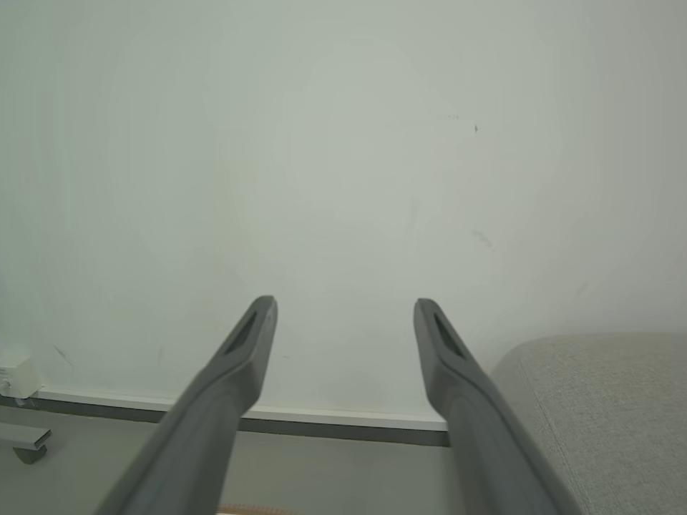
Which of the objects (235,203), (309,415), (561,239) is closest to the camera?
(561,239)

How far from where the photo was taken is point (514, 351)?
1.501 ft

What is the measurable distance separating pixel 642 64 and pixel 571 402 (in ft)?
1.445

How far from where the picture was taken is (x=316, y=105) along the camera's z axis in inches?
20.83

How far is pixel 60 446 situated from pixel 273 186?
0.765m

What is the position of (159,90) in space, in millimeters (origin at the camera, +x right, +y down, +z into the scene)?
(-288, -261, 561)

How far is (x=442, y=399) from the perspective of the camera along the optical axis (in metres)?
0.079

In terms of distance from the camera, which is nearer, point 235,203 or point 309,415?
point 235,203

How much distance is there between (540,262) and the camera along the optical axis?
1.771 feet

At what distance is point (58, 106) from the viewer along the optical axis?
0.599 m

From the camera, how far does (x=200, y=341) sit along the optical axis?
2.301 feet

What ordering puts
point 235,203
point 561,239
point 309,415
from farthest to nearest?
point 309,415
point 235,203
point 561,239

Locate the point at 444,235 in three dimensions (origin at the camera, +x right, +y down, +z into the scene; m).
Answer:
(0.159, -0.034, 0.554)

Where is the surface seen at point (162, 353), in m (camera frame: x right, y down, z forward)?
(-0.388, 0.205, 0.727)

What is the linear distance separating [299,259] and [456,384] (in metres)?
0.546

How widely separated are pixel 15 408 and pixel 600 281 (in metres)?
1.358

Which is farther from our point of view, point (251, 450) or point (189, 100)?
point (251, 450)

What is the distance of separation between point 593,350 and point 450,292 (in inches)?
8.99

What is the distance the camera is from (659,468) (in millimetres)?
239

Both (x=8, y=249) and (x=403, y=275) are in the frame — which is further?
(x=8, y=249)

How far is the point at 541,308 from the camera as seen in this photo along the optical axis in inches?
22.14

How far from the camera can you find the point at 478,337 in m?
0.597

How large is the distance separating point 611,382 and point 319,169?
465 mm
